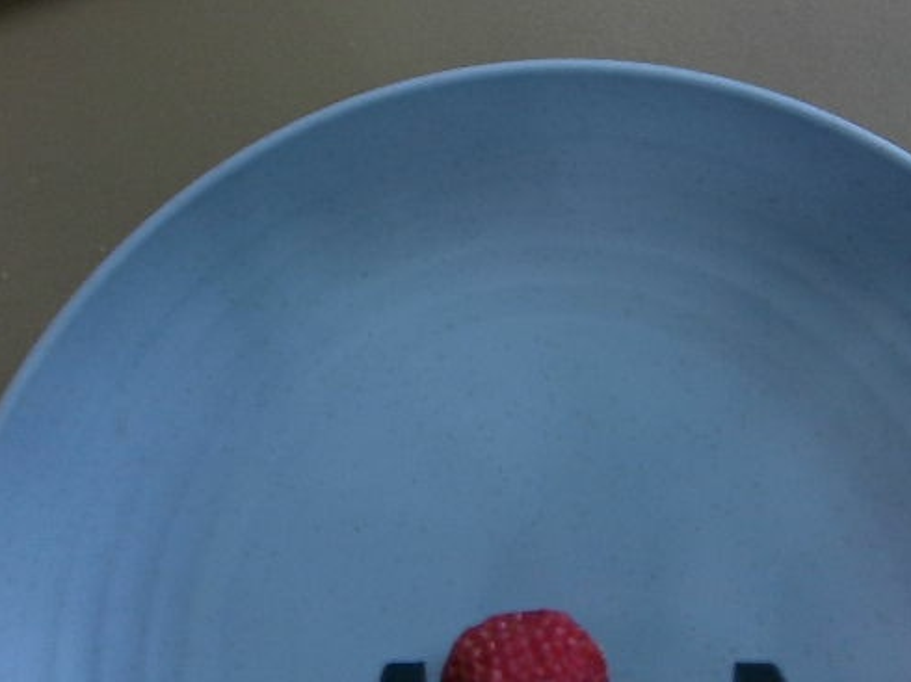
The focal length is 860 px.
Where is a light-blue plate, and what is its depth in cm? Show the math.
Position in the image: (636, 348)
Opposite edges: (503, 65), (503, 608)
Size in the image = 608 - 65 = 543 px
Real size ≈ 10.7 cm
Depth = focal length * real size / size in the image = 860 * 10.7 / 543 = 16.9 cm
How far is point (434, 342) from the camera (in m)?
0.184
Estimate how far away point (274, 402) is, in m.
0.182
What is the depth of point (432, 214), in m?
0.182
